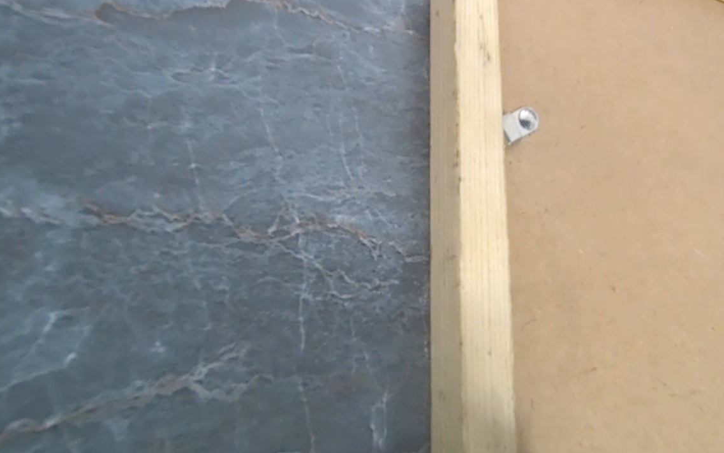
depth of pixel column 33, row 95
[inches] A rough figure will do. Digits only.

4

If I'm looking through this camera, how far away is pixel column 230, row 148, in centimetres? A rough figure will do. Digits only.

12

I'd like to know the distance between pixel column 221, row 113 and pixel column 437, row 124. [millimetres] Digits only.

57

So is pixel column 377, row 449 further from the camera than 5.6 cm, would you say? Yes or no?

Yes.

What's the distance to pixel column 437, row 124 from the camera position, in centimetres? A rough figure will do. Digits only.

12

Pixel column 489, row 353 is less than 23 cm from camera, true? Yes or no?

Yes.

